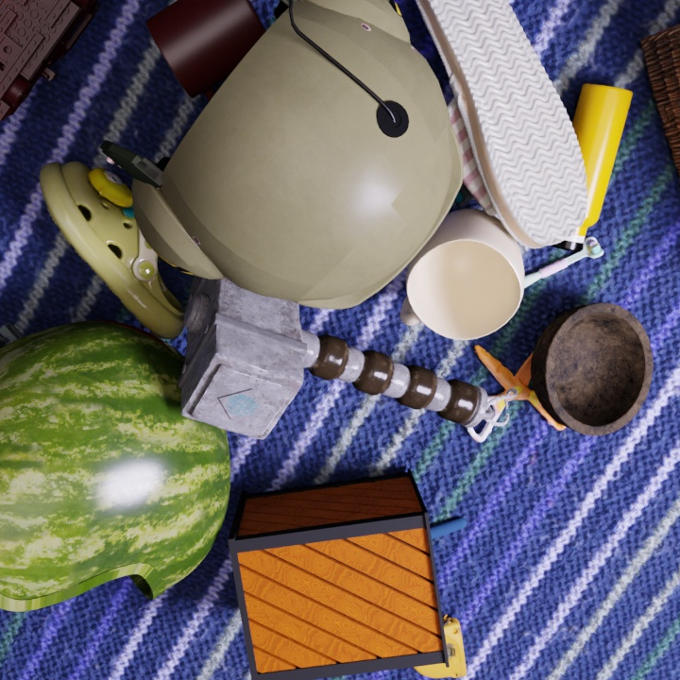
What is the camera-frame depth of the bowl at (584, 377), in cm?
81.1
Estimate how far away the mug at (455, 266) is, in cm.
77.3
